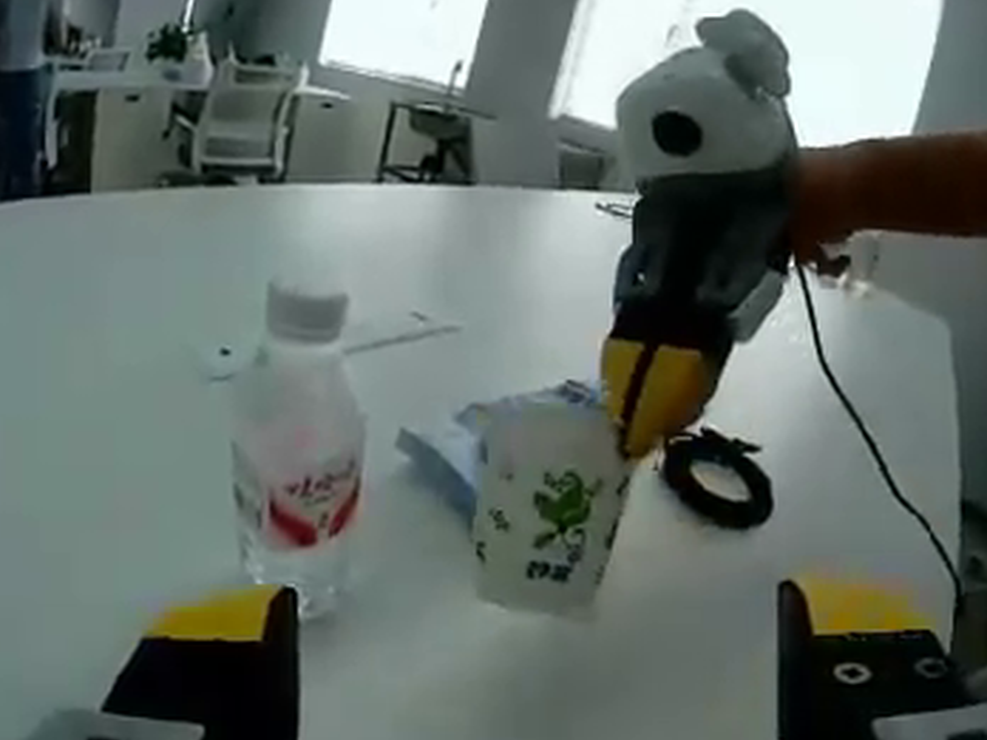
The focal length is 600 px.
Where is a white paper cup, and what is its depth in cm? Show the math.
Pixel: (551, 500)
Edge pixels: (479, 498), (620, 515)
Apparent size = √((620 − 479)² + (515 − 498)²) = 142 px
Physical size ≈ 5.8 cm
Depth = focal length × physical size / apparent size = 600 × 5.8 / 142 = 24.5 cm
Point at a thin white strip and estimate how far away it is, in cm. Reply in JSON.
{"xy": [367, 335], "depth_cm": 57.5}
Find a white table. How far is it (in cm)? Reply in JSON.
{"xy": [41, 392], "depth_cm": 33.8}
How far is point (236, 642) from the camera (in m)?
0.08
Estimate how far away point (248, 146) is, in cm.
266.3
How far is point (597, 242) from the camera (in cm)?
120.6
